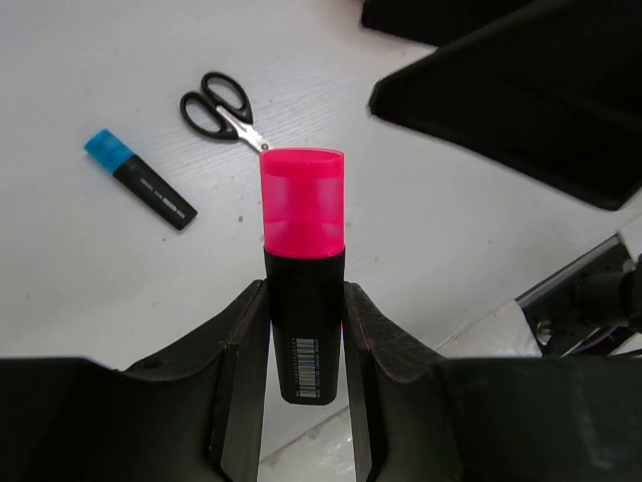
Width across the blue-capped highlighter at pixel (114, 156), please.
About 0.025 m, judging by the image.
Based on this photo, what's the distance between the pink-capped highlighter at pixel (302, 180) and the blue-capped highlighter at pixel (114, 156)?
Roughly 0.281 m in a straight line.
The length of the blue-capped highlighter at pixel (114, 156) is what?
I'd guess 0.104 m.
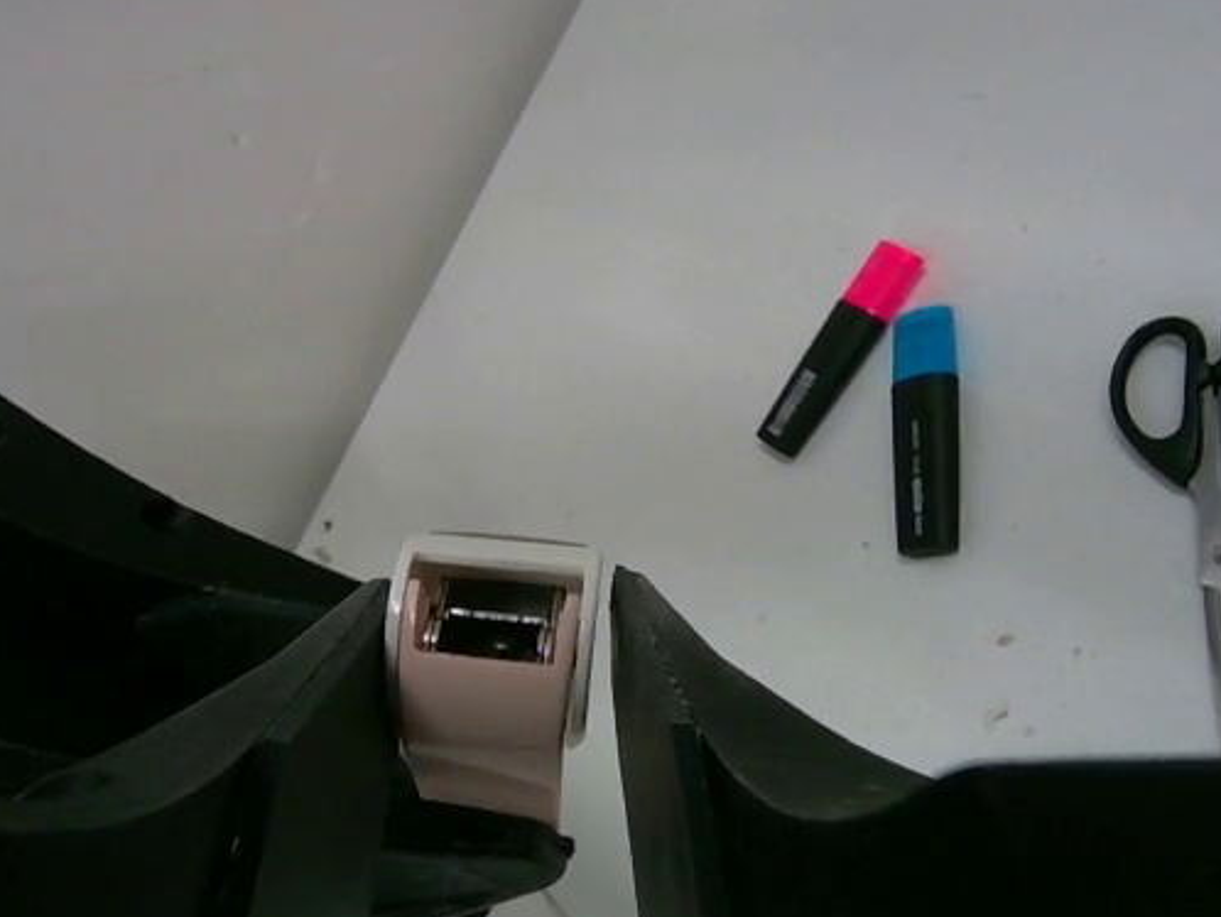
Width across the blue cap, please.
About 0.024 m, judging by the image.
Based on this photo, what's the distance between the blue-capped highlighter at pixel (925, 403) and the blue cap at pixel (925, 329)?
Roughly 0.034 m in a straight line.
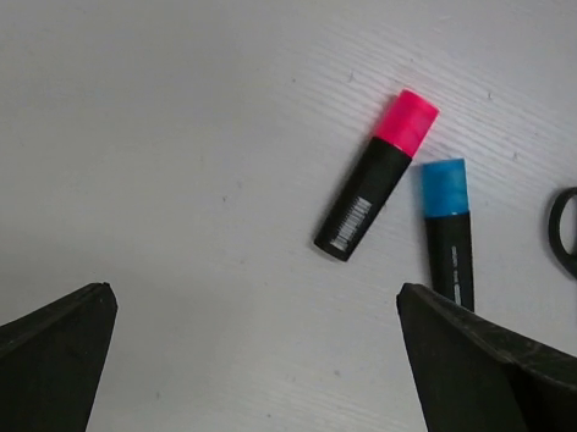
Width across the pink-capped highlighter at pixel (400, 133), please.
About 0.026 m, judging by the image.
Based on this photo, what's the distance between the pink-capped highlighter at pixel (400, 133) and the blue-capped highlighter at pixel (446, 204)?
Roughly 0.050 m in a straight line.
